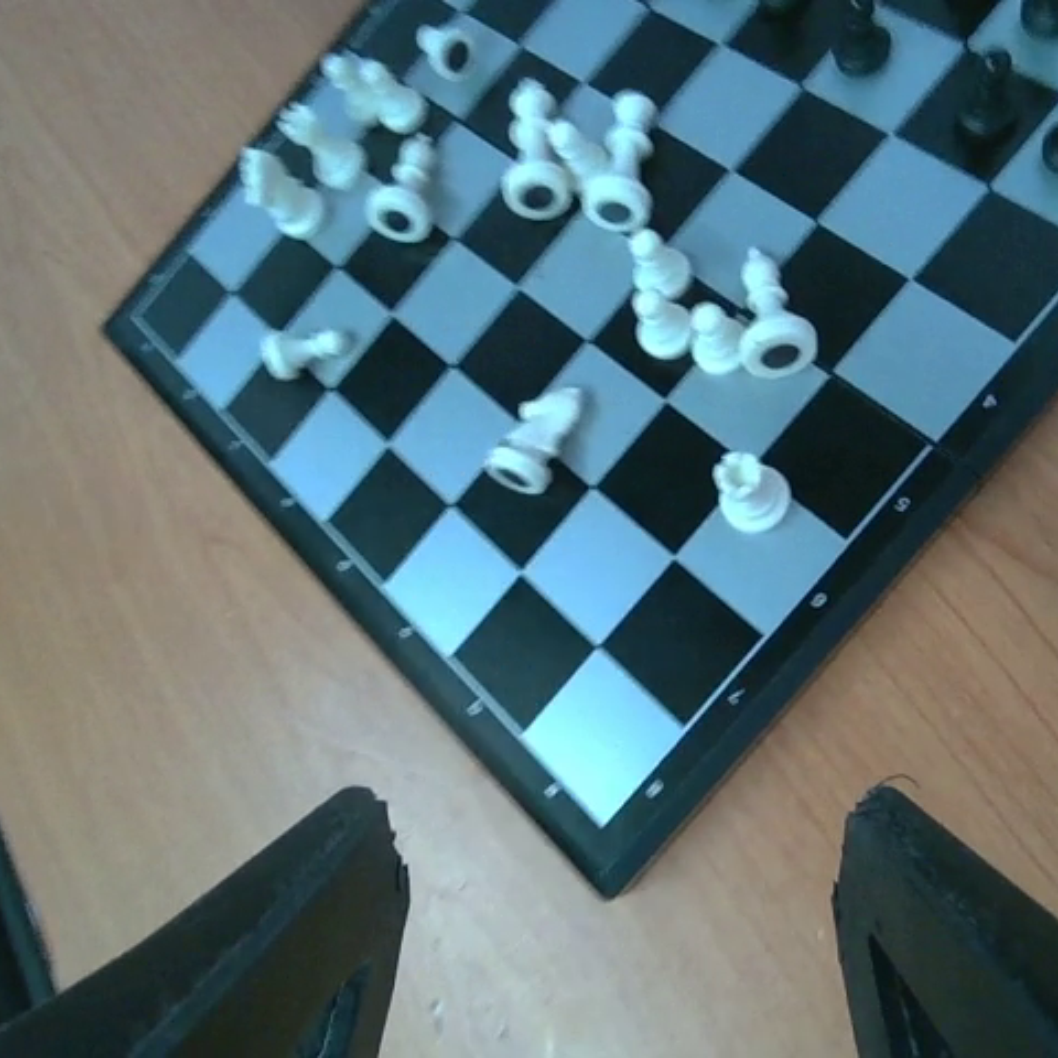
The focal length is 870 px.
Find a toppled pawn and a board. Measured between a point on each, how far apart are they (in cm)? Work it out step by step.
Toppled pawn: at (521, 457), depth ≈ 24.2 cm
Board: at (609, 640), depth ≈ 23.2 cm
Difference across the image ≈ 5.5 cm
Depth difference = 24.2 - 23.2 = 1.0 cm
Straight-line distance = √(difference across the image² + depth difference²) = √(5.5² + 1.0²) = 5.6 cm
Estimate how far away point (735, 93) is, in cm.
25.6
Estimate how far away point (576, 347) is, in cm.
25.4
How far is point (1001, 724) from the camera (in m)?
0.21
